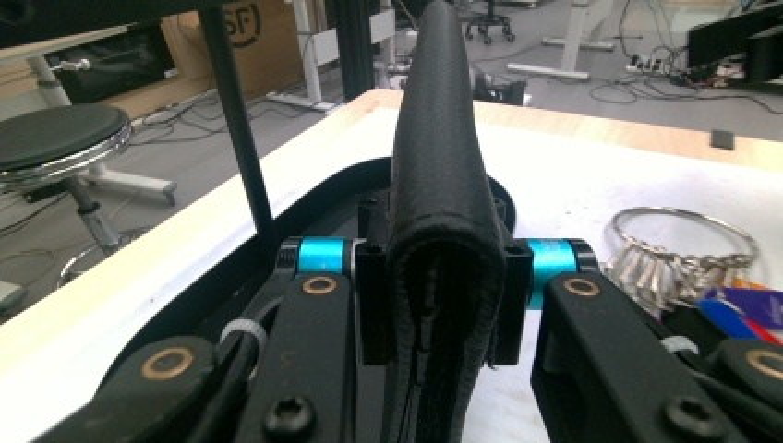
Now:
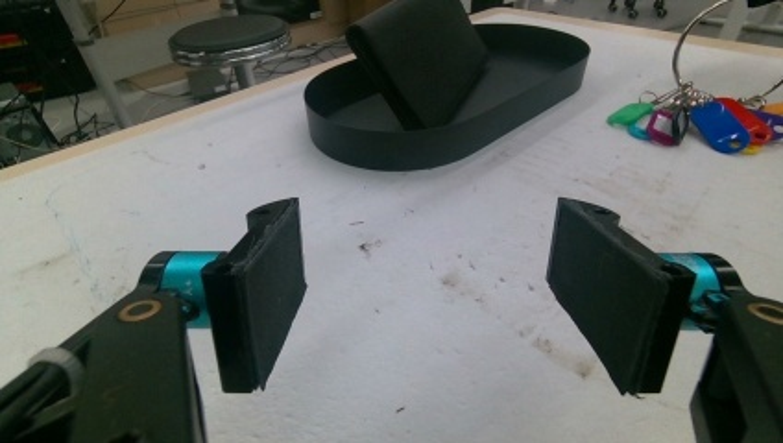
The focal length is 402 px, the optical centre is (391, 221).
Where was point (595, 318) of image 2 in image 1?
on the gripper
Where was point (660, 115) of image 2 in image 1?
hidden
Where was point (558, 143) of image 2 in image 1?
[523, 399]
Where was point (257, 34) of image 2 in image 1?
[86, 134]
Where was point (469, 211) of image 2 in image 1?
out of view
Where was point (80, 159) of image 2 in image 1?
out of view
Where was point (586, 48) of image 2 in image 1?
[508, 200]
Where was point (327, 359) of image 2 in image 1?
out of view
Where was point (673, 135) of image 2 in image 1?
hidden
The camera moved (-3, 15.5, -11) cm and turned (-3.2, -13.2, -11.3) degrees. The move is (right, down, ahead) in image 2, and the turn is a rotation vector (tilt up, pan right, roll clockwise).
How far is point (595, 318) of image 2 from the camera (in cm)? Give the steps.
In image 1: it moves with the camera, so can't triangulate
Estimated depth ≈ 9.2 cm
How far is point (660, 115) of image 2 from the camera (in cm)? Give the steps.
In image 1: hidden, so can't triangulate
Estimated depth ≈ 30.4 cm
